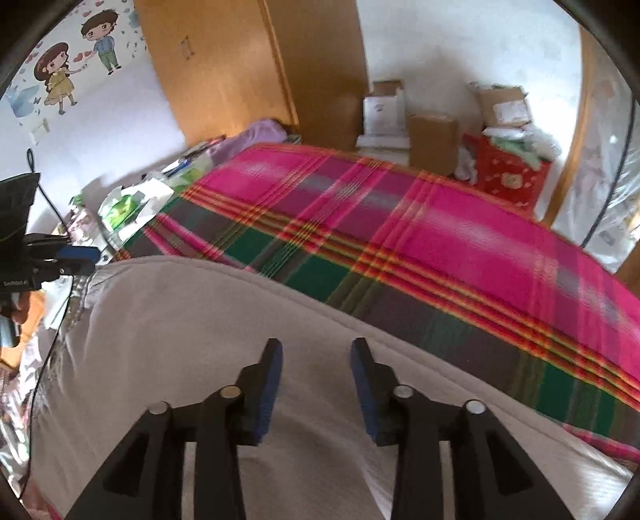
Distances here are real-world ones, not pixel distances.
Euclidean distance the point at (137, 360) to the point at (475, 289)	0.261 meters.
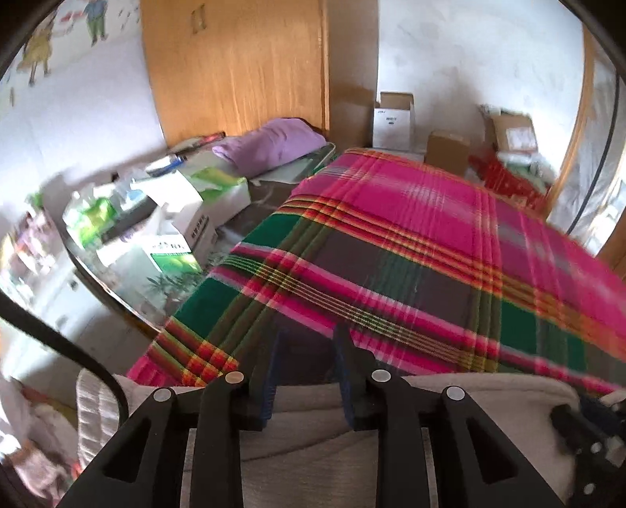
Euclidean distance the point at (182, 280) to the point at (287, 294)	0.246 meters.
